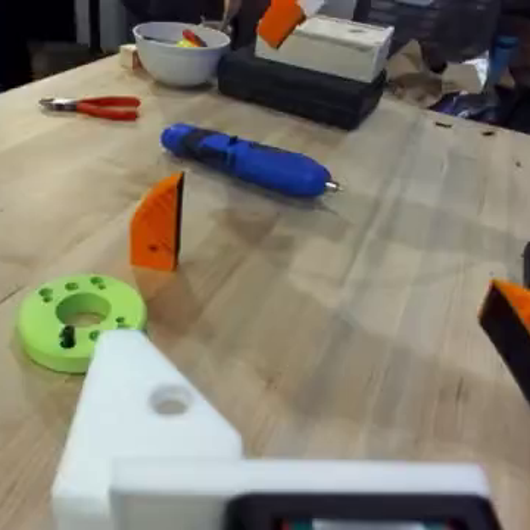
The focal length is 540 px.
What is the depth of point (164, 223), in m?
0.442
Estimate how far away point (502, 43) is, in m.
1.595
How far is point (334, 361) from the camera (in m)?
0.402
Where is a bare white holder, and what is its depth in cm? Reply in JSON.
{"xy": [140, 429], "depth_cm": 12.4}
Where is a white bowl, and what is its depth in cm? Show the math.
Position in the image: (180, 52)
Endpoints: (137, 55), (221, 55)
Size in pixels = 221 - 137 = 84 px
Actual size ≈ 12.9 cm
Depth = focal length × actual size / size in pixels = 540 × 12.9 / 84 = 82.9 cm
